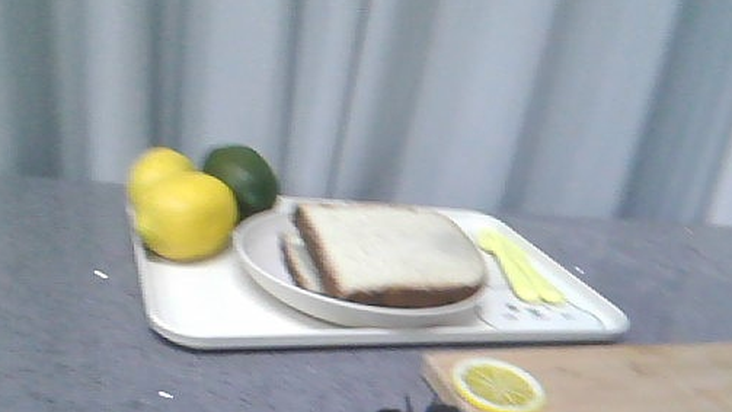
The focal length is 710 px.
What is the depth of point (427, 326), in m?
0.511
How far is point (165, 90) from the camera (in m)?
0.701
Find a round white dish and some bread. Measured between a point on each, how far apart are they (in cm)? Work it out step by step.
Round white dish: at (258, 248), depth ≈ 57.3 cm
Bread: at (390, 255), depth ≈ 52.9 cm
Gap in the image plane ≈ 10.8 cm
Depth gap = 57.3 - 52.9 = 4.4 cm
Total distance = √(gap in the image plane² + depth gap²) = √(10.8² + 4.4²) = 11.7 cm
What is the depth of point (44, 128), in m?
0.687
